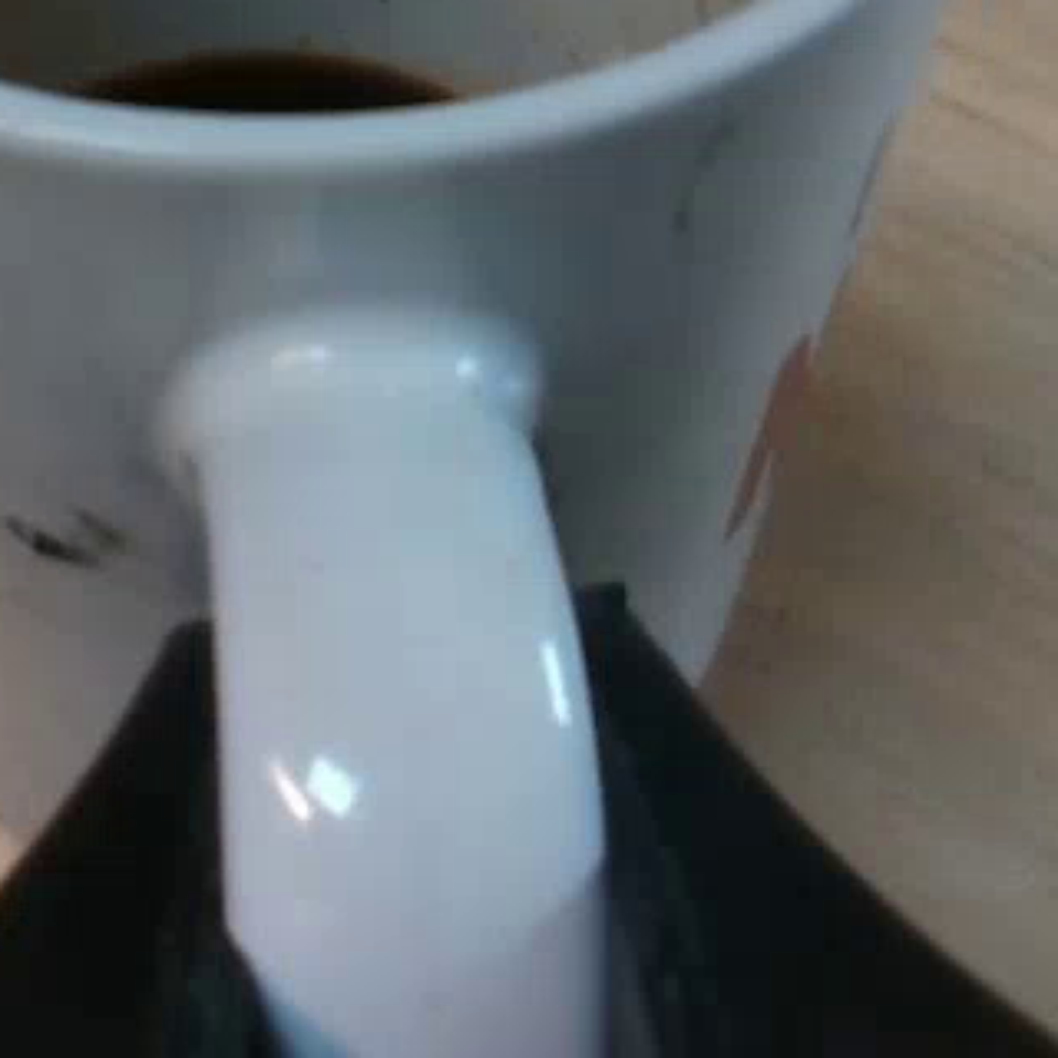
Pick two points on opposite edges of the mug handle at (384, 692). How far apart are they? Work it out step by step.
Physical size ≈ 1.5 cm
Edge pixels: (219, 714), (579, 668)
Apparent size = √((579 - 219)² + (714 - 668)²) = 363 px
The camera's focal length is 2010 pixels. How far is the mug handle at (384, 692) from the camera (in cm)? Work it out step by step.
Distance = focal length × physical size / apparent size = 2010 × 1.5 / 363 = 8.3 cm
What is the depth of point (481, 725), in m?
0.082
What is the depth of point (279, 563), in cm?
8.7
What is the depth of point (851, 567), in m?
0.288
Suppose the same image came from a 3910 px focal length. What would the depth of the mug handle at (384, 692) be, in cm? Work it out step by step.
Distance = focal length × physical size / apparent size = 3910 × 1.5 / 363 = 16.2 cm
